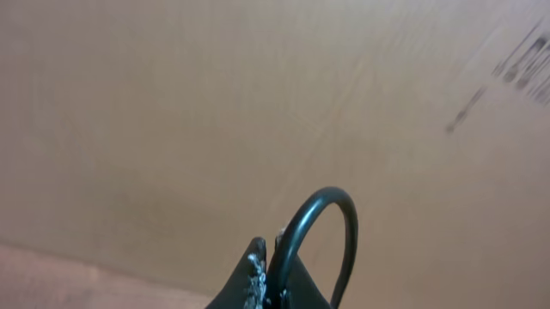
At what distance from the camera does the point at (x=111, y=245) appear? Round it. Approx. 20 inches.
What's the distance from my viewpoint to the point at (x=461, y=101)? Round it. Approx. 15 inches.
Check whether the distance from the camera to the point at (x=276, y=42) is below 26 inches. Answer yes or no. Yes.
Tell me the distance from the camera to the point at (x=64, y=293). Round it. Approx. 19 inches.
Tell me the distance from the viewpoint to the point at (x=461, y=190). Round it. Approx. 18 inches.
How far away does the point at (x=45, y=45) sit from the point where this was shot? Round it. Approx. 14 inches.
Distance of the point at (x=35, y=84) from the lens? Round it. Approx. 15 inches.
